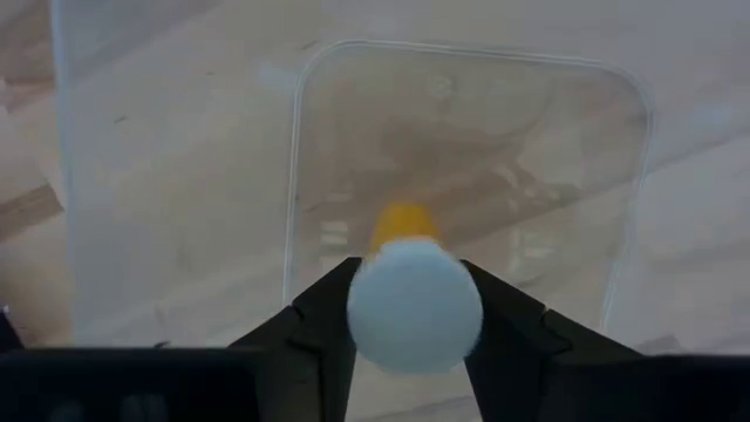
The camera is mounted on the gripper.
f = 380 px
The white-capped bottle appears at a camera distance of 7.5 cm.
